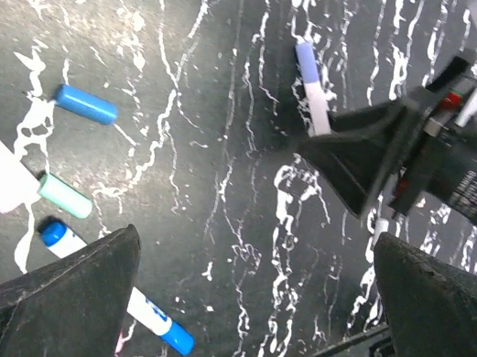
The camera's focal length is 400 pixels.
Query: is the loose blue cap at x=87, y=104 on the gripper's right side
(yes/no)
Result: no
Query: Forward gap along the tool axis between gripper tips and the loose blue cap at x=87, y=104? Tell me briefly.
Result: 3.6 inches or so.
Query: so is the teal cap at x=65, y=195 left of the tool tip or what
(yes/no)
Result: yes
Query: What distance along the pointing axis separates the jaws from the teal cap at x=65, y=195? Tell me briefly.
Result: Still 2.2 inches.
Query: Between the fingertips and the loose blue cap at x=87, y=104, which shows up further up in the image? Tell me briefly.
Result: The loose blue cap at x=87, y=104 is further up in the image.
